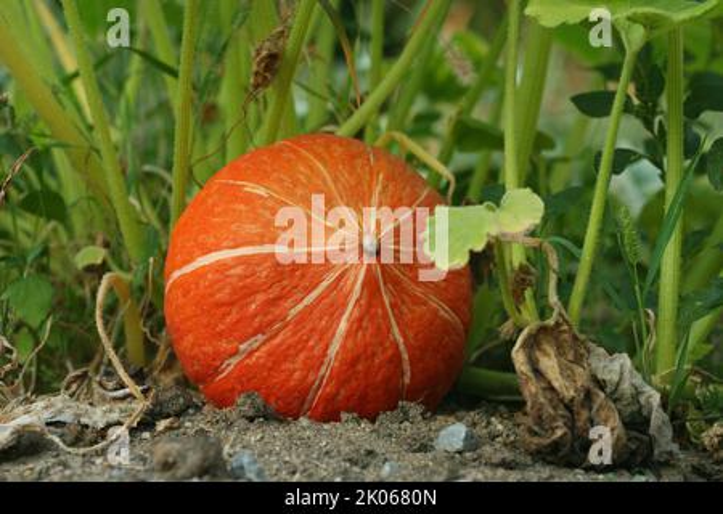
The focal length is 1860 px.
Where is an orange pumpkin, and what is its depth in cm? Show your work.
Position in the image: (314, 299)
Endpoints: (182, 219), (461, 363)
Size in pixels = sqrt((461 - 182)^2 + (363 - 219)^2) = 314 px
Actual size: about 21.1 cm
Distance = focal length * actual size / size in pixels = 1860 * 21.1 / 314 = 125.0 cm
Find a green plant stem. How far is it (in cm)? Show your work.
Position in the image: (672, 188)
Endpoints: (662, 378), (678, 28)
Size in pixels = sqrt((678 - 662)^2 + (378 - 28)^2) = 350 px
Actual size: about 23.6 cm
Distance = focal length * actual size / size in pixels = 1860 * 23.6 / 350 = 125.4 cm
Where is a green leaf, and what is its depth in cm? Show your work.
Position in the image: (481, 225)
Endpoints: (424, 249), (542, 201)
Size in pixels = sqrt((542 - 424)^2 + (249 - 201)^2) = 127 px
Actual size: about 7.4 cm
Distance = focal length * actual size / size in pixels = 1860 * 7.4 / 127 = 108.4 cm
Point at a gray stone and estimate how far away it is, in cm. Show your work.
Position in the image: (457, 439)
Endpoints: (434, 442), (477, 439)
Size in pixels = sqrt((477 - 434)^2 + (442 - 439)^2) = 43 px
Actual size: about 2.8 cm
Distance = focal length * actual size / size in pixels = 1860 * 2.8 / 43 = 121.1 cm
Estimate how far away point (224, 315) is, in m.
1.25
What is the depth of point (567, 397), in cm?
116.1
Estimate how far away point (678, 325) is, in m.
1.25
